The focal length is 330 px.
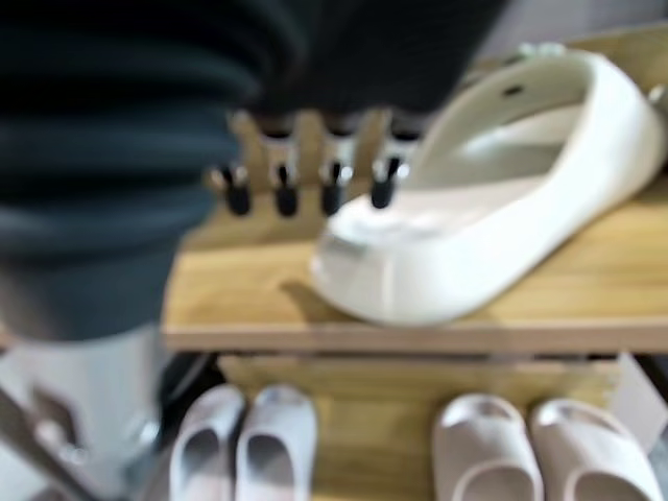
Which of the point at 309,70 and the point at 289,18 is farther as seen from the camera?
the point at 309,70

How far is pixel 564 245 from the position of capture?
206 mm

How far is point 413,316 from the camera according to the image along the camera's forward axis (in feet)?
0.59

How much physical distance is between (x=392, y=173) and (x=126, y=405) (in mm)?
132

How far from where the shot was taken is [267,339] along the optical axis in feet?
0.73

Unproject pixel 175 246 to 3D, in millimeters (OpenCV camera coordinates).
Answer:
(-29, -4, 67)

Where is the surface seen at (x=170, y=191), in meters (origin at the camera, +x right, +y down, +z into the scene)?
(-0.027, -0.014, 0.060)

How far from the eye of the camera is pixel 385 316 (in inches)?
7.23

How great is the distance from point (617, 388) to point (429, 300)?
0.35 metres

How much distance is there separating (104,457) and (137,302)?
47 millimetres

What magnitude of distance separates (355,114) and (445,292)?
0.11 meters

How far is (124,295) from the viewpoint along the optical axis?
0.06 meters

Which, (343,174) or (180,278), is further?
(180,278)

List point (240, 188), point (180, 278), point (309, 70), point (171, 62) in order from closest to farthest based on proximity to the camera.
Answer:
point (171, 62) → point (309, 70) → point (240, 188) → point (180, 278)

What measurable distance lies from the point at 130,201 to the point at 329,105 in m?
0.06

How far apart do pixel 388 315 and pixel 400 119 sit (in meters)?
0.11

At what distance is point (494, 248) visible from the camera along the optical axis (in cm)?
17.4

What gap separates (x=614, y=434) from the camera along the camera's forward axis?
312 mm

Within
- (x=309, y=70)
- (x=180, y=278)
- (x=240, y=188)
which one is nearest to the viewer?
(x=309, y=70)

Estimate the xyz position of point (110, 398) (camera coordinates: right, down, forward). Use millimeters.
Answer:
(-46, 29, 74)

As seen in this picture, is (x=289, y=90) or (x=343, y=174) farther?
(x=343, y=174)

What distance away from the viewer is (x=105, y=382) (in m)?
0.07

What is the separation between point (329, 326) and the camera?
0.681 feet
